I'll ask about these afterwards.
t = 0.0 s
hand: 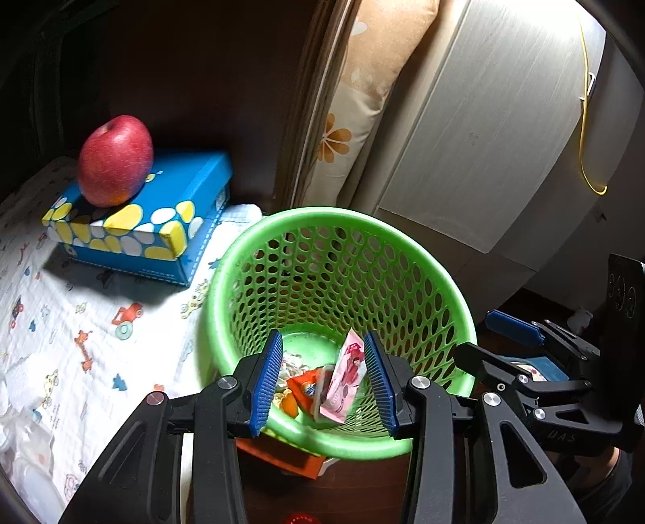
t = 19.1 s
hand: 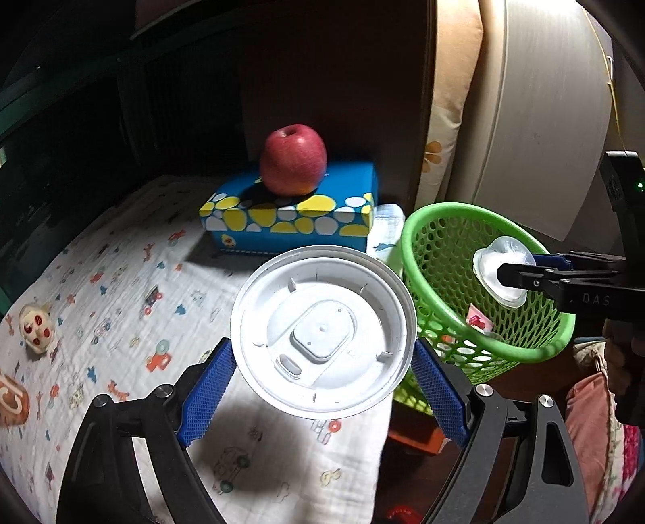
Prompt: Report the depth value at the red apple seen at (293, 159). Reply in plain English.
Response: The camera is 24.3 centimeters from the red apple seen at (293, 159).

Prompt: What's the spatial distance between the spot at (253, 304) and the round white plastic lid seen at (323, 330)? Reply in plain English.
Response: About 4.0 centimeters apart.

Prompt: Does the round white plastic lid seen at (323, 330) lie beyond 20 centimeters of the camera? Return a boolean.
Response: false

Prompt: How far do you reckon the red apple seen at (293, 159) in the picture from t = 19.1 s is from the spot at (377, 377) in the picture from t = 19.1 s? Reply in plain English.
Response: Close to 22.4 centimeters.

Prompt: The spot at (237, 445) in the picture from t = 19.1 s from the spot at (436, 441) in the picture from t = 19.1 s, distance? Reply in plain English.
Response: It comes to 40.8 centimeters.

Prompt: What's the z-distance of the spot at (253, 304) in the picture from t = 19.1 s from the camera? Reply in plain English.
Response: The depth is 12.9 centimeters.

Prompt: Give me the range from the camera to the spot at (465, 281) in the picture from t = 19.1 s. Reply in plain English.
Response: Around 41.7 centimeters.

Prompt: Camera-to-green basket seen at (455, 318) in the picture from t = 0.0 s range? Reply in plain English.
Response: 25.3 centimeters from the camera.

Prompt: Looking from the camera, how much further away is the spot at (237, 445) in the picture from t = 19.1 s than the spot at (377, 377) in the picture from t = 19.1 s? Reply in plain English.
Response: Around 6.6 centimeters, I think.

